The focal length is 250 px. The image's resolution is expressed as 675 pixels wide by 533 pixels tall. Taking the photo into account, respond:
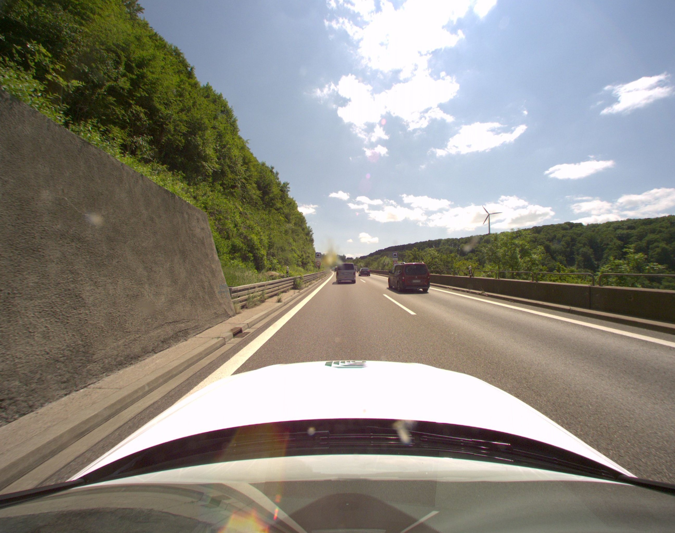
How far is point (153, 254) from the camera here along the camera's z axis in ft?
15.8

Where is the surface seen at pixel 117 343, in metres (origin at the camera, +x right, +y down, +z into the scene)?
(-3.20, 1.10, 3.60)

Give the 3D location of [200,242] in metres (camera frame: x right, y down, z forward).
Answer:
(-3.71, -0.58, 6.59)

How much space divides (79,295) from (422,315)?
7.50 meters

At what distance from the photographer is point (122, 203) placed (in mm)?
4393

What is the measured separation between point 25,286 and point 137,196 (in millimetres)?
2583

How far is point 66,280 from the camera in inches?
125

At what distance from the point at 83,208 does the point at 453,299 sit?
39.9 ft

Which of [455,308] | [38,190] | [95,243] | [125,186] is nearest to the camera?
[38,190]

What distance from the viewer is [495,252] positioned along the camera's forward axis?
24.1 metres

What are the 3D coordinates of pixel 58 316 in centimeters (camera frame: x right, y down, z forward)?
(-335, 60, 298)

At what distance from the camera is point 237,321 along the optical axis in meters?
6.59

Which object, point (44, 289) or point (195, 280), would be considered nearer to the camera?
point (44, 289)

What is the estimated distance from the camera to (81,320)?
3222mm

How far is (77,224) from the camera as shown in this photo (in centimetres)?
353

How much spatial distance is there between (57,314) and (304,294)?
1122 cm

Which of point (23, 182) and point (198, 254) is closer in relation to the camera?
point (23, 182)

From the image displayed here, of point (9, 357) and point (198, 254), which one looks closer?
point (9, 357)

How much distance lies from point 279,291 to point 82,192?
9.36m

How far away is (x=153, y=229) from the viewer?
4988 millimetres

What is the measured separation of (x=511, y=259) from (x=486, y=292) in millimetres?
10475

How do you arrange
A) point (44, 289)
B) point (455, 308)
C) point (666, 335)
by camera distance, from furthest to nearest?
point (455, 308) > point (666, 335) > point (44, 289)

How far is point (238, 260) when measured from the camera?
15861 millimetres
